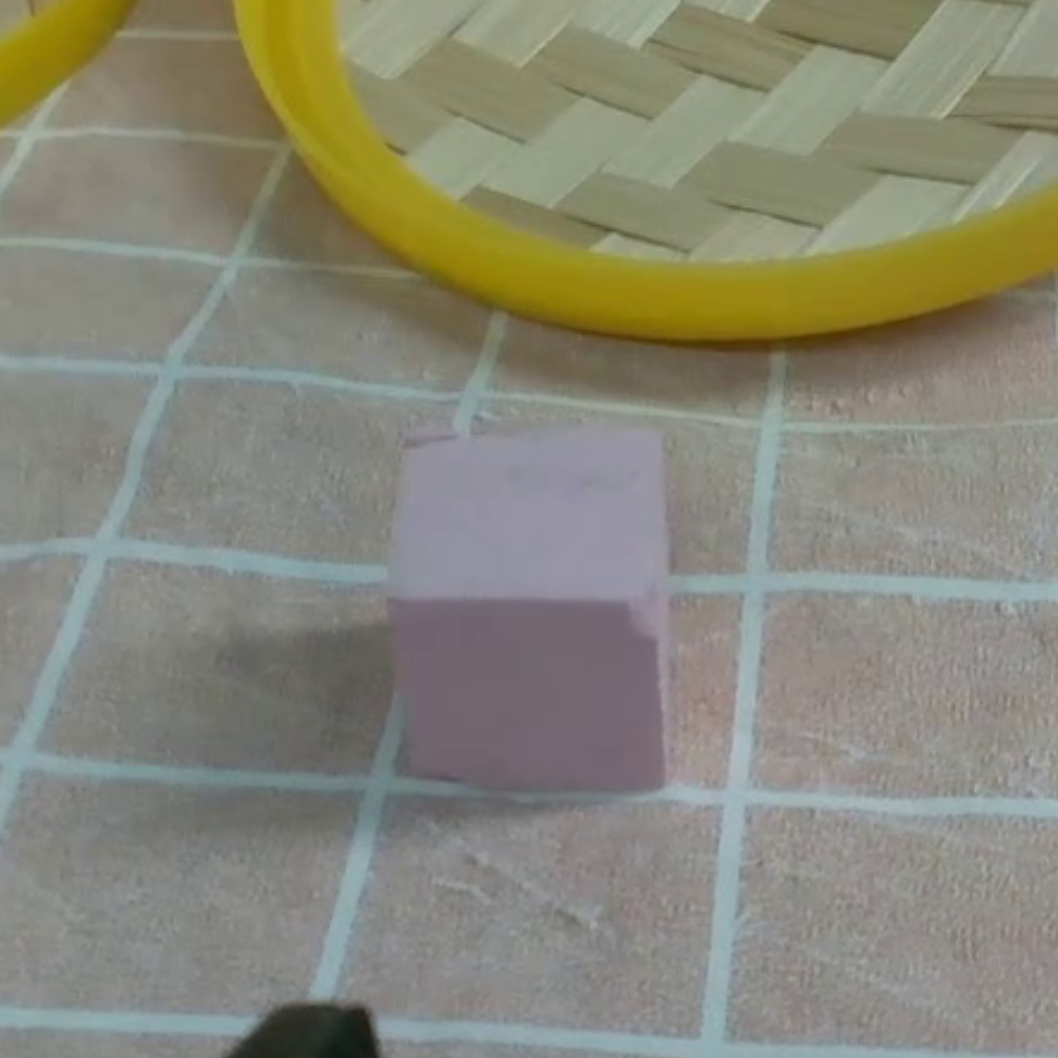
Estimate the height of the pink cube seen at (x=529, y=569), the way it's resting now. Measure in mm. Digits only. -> 35
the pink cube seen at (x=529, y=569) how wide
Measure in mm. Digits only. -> 34
